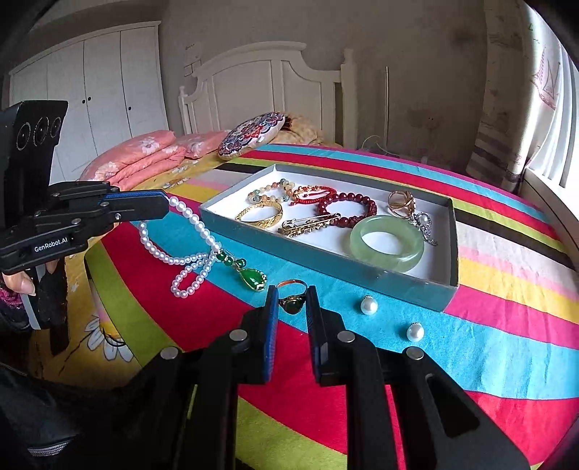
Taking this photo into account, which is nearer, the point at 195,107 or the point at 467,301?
the point at 467,301

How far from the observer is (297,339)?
0.155m

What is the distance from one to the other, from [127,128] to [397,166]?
7.746 ft

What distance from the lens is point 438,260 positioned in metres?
0.199

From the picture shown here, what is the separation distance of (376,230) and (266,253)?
4.96 inches

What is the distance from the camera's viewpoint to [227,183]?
410mm

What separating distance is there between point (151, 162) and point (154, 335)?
4.155 feet

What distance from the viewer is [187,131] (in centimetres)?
175.4

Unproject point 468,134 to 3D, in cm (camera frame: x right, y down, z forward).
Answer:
(87.6, -52.2, 74.8)

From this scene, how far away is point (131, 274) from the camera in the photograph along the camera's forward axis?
0.726 feet

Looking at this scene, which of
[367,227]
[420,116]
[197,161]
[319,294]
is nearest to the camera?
[319,294]

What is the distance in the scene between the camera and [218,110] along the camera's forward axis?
144.7 centimetres

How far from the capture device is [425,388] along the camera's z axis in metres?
0.048

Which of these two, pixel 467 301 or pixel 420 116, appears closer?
pixel 467 301

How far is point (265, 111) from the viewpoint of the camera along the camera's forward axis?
1.267 m

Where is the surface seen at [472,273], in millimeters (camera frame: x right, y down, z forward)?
(195, 37, 180)

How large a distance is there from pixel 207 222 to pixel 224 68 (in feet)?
5.089

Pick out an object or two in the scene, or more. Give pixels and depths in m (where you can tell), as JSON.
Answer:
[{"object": "striped bed cover", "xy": [507, 347]}, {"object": "pearl necklace", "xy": [191, 249]}, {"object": "gold ring", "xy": [292, 302]}, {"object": "tray", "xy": [325, 260], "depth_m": 0.192}]
